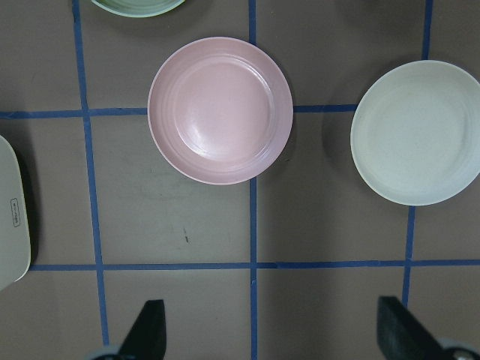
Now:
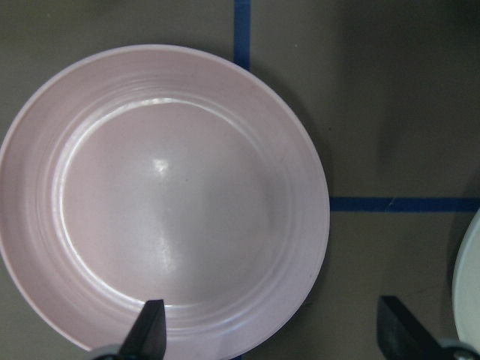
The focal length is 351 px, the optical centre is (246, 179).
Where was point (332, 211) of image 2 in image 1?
[296, 111]
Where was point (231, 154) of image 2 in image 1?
[243, 83]
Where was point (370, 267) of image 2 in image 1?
[316, 144]
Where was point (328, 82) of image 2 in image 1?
[290, 46]
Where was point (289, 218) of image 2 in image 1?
[273, 115]
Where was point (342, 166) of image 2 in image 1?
[299, 89]
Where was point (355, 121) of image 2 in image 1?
[304, 65]
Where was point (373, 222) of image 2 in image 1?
[316, 118]
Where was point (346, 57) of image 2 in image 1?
[298, 34]
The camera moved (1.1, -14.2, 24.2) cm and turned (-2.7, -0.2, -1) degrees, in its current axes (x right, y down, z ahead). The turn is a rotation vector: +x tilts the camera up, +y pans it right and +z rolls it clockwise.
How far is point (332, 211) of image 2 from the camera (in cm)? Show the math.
Same point in image 1: (296, 111)
Lens distortion: small
With the camera's turn undone = (296, 111) rotated by (2.7, 0.2, 1) degrees = (299, 95)
Parallax in y = 95 - 211 = -116 px
Pixels from centre = 95 - 179 = -84 px
Depth = (focal length * move down - pixels from centre * move ahead) / parallax = (351 * (-14.2) - (-84) * 24.2) / (-116) = (-4984.2 - (-2032.8)) / (-116) = -2951.4 / (-116) = 25.4 cm
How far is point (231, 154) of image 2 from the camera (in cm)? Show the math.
Same point in image 1: (243, 83)
Lens distortion: small
With the camera's turn undone = (243, 83) rotated by (2.7, 0.2, 1) degrees = (246, 65)
Parallax in y = 65 - 154 = -89 px
Pixels from centre = 65 - 179 = -114 px
Depth = (focal length * move down - pixels from centre * move ahead) / parallax = (351 * (-14.2) - (-114) * 24.2) / (-89) = (-4984.2 - (-2758.8)) / (-89) = -2225.4 / (-89) = 25.0 cm
